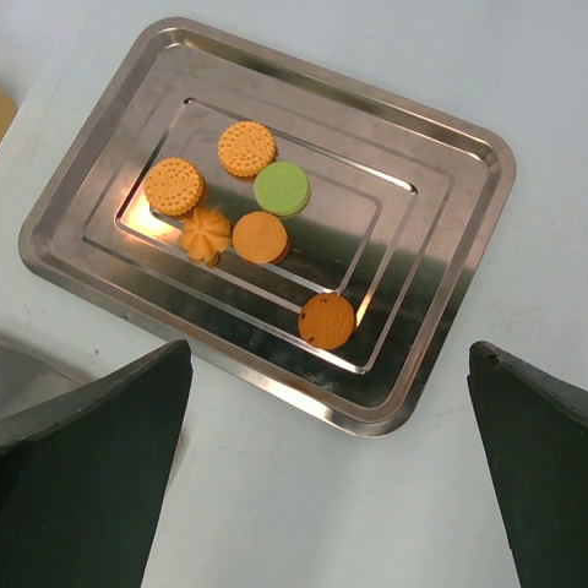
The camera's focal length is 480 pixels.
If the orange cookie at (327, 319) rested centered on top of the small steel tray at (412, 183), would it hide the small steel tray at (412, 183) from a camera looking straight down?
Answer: No.
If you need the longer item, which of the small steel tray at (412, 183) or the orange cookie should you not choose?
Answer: The orange cookie.
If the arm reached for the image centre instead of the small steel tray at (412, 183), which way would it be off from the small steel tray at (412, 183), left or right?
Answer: Left.
